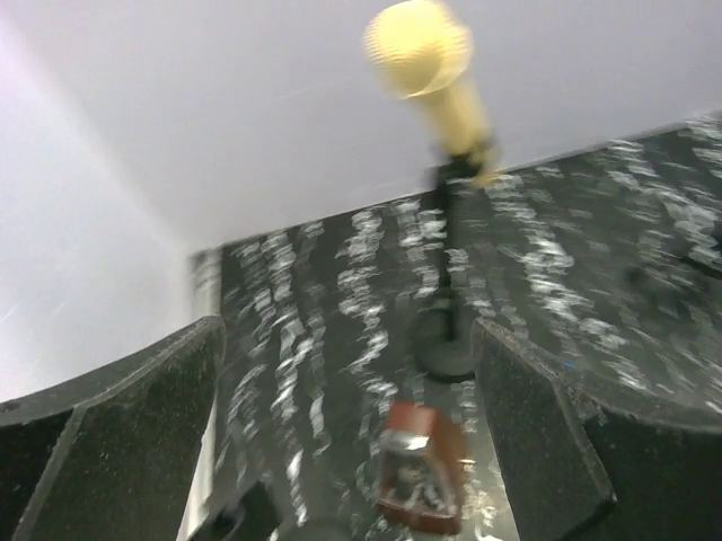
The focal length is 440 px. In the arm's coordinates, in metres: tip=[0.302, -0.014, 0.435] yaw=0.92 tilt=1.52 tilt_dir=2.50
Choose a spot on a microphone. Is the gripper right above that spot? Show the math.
Microphone: pixel (420, 47)
Going straight down, the gripper lands at: (416, 507)
Error right in the image ≈ 0.041 m
Error up in the image ≈ 0.168 m
Image right, in the arm's axes = (cos(yaw), sin(yaw)) = (cos(0.92), sin(0.92)) = (0.606, 0.796)
Image up, in the arm's axes = (-sin(yaw), cos(yaw)) = (-0.796, 0.606)
Move = error right × image right + error up × image up = 0.041 × (0.606, 0.796) + 0.168 × (-0.796, 0.606) = (-0.109, 0.134) m
New position = tip + move = (0.302, -0.014) + (-0.109, 0.134) = (0.193, 0.120) m
Length of the move = √((-0.109)² + 0.134²) = 0.173 m
Lined up (within 0.02 m)? 0.173 ≥ 0.02, so no
